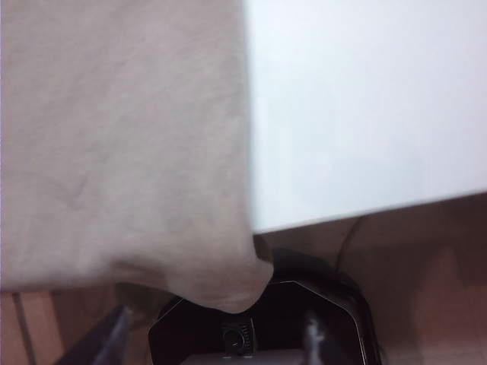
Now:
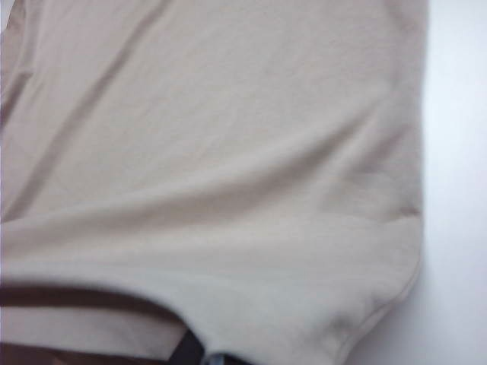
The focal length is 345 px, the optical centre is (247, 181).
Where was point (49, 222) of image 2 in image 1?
out of view
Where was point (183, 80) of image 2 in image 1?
out of view
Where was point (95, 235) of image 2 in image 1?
out of view
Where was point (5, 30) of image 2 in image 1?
out of view
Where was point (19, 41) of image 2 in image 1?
out of view
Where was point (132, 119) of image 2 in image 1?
out of view
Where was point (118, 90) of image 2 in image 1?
out of view
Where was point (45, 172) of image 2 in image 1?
out of view
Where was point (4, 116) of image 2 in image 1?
out of view
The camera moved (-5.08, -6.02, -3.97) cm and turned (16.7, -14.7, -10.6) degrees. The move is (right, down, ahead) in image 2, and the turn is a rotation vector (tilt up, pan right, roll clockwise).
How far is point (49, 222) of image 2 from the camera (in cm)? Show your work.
Match in image 1: out of view, so can't triangulate
Depth by eye ≈ 34.5 cm
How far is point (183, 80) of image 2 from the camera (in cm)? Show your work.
Match in image 1: out of view, so can't triangulate
Depth by eye ≈ 29.8 cm
